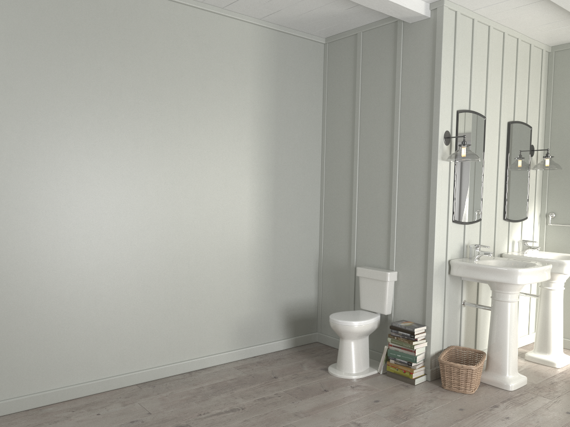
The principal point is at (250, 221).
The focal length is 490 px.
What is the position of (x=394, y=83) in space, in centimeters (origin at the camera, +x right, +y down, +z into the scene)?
(113, -108, 386)

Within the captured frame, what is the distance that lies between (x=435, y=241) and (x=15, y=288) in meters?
2.86

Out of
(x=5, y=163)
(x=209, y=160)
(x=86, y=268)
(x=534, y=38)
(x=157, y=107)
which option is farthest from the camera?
(x=534, y=38)

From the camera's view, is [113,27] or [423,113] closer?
[113,27]

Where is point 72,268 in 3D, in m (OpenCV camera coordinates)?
(-1.15, 0.31, 3.19)

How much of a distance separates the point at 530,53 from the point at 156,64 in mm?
3279

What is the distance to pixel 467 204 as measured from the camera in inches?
151

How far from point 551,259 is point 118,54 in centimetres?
360

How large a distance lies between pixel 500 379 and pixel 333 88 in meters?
2.69

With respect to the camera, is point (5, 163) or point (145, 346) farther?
point (145, 346)

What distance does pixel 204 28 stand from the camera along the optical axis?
3681mm

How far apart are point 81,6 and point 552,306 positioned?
422cm

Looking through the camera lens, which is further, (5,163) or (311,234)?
(311,234)

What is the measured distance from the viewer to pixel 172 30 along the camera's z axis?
3527 millimetres

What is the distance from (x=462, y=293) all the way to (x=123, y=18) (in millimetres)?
3226

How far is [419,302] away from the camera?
3.72m

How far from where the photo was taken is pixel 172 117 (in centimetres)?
356

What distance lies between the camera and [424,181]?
144 inches

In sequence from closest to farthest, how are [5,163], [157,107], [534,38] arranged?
1. [5,163]
2. [157,107]
3. [534,38]

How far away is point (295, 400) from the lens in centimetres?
328

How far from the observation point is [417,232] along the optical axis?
3.73 m

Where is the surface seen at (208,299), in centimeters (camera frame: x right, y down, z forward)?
(-33, 61, 384)

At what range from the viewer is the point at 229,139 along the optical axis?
388cm
